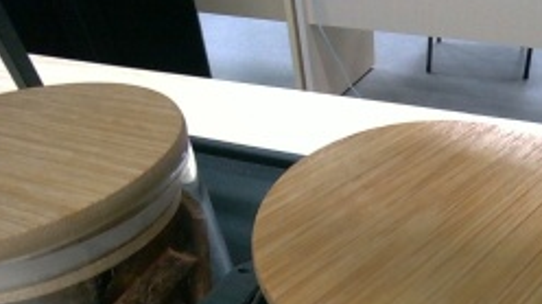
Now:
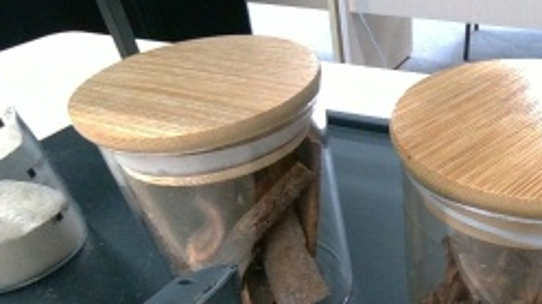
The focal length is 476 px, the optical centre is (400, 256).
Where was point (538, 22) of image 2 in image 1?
[499, 36]
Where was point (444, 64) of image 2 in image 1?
[407, 77]
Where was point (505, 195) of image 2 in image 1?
out of view
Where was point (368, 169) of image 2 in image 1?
hidden
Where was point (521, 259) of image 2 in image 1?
out of view
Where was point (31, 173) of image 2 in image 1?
out of view
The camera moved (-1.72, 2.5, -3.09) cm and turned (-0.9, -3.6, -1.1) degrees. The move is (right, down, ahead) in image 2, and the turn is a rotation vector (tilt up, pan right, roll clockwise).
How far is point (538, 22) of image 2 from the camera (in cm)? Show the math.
In image 1: (499, 36)
Lens distortion: small
Corrected for the turn = (499, 36) rotated by (0.9, 3.6, 1.1) degrees = (536, 26)
Disparity in y = 26 - 22 = 4 px, too small to triangulate
Estimated depth ≈ 138.0 cm
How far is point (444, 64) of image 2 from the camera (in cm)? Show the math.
In image 1: (407, 77)
Lens distortion: small
Corrected for the turn = (407, 77) rotated by (0.9, 3.6, 1.1) degrees = (441, 68)
Disparity in y = 68 - 64 = 4 px, too small to triangulate
Estimated depth ≈ 205.7 cm
